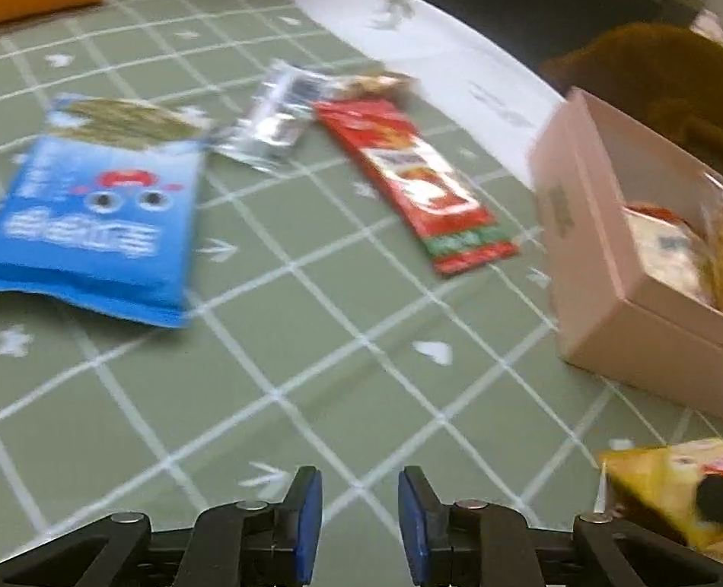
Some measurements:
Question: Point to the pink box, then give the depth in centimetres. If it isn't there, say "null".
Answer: (674, 304), 24 cm

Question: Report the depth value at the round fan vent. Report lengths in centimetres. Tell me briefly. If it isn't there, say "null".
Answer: null

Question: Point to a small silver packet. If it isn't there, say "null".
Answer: (272, 117)

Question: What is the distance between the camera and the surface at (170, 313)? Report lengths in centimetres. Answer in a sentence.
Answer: As far as I can tell, the surface at (170, 313) is 21 cm from the camera.

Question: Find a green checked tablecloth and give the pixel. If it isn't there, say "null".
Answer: (89, 417)

